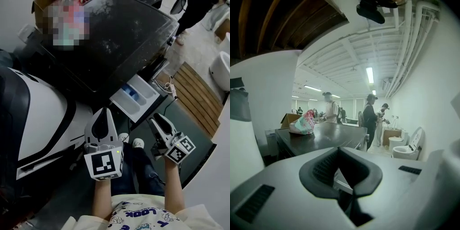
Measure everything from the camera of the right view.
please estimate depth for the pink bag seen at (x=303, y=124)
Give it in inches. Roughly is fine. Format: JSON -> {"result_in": 15}
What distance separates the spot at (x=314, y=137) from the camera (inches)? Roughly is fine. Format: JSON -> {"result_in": 15}
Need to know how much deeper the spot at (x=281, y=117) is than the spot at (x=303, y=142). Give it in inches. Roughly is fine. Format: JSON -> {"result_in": 31}
